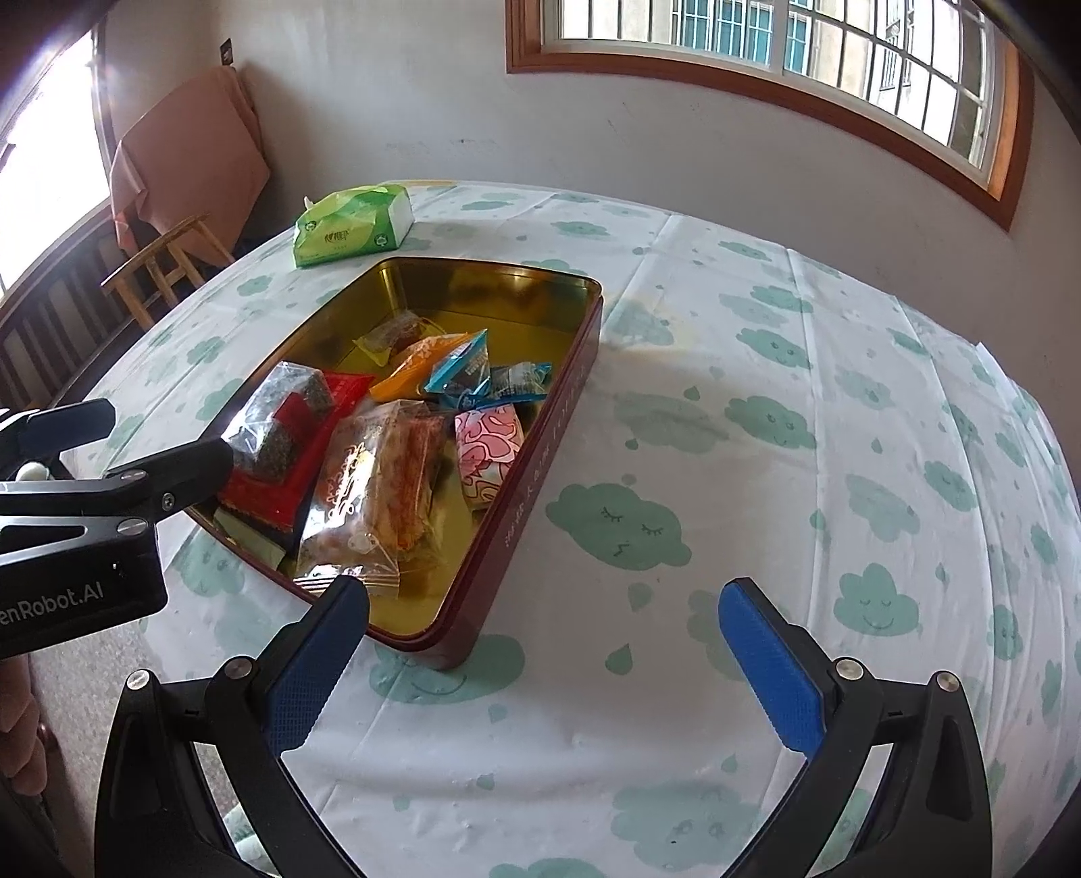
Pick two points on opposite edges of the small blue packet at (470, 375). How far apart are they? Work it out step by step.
Actual size: about 2.9 cm
Edges: (449, 354), (488, 393)
Size in the image = sqrt((488 - 449)^2 + (393 - 354)^2) = 55 px
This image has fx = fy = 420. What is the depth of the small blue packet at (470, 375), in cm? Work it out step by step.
Depth = focal length * actual size / size in the image = 420 * 2.9 / 55 = 22.1 cm
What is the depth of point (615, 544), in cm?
19.4
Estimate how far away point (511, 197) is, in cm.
51.2
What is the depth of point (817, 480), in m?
0.214
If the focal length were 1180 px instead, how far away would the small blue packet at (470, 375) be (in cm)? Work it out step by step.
Depth = focal length * actual size / size in the image = 1180 * 2.9 / 55 = 62.2 cm
